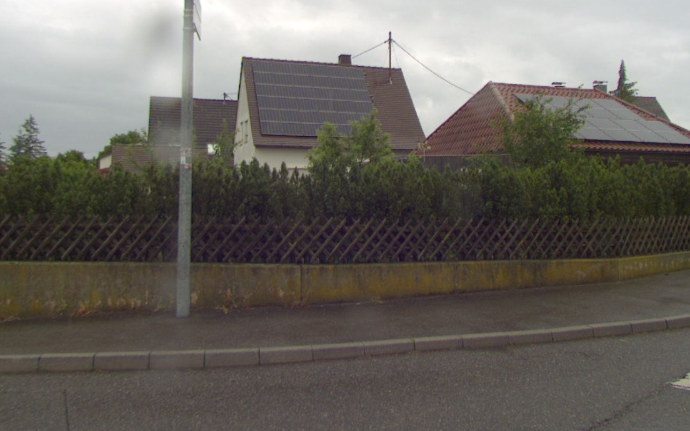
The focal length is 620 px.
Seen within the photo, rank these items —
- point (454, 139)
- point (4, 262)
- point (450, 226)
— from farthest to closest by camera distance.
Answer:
point (454, 139) → point (450, 226) → point (4, 262)

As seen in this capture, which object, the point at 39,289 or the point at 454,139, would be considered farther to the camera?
the point at 454,139

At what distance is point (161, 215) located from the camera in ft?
26.8

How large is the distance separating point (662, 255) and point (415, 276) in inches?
183

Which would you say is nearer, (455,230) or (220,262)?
(220,262)

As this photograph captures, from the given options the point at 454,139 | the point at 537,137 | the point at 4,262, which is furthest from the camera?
the point at 454,139

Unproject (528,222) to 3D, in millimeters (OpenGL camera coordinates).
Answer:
(2626, -85, -9103)

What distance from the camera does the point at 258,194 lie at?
27.1 feet

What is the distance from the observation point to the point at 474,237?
901 cm

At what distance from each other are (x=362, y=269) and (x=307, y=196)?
1.16 m

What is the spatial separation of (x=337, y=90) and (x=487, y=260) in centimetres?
2553

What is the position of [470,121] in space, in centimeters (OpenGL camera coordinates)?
(446, 324, -2223)

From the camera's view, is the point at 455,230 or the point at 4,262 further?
the point at 455,230

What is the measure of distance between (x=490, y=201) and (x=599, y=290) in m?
1.86

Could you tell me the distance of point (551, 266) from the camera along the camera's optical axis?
9144 mm

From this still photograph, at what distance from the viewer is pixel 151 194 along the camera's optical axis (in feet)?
25.9

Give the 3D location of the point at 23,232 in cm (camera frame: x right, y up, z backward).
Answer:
(-407, -21, -767)

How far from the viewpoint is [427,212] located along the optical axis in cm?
884

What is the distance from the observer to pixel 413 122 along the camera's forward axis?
1313 inches

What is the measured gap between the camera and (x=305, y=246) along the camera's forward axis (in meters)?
7.92

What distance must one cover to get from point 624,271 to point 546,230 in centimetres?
137

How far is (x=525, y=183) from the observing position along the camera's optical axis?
8.88m

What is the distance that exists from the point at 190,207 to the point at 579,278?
225 inches
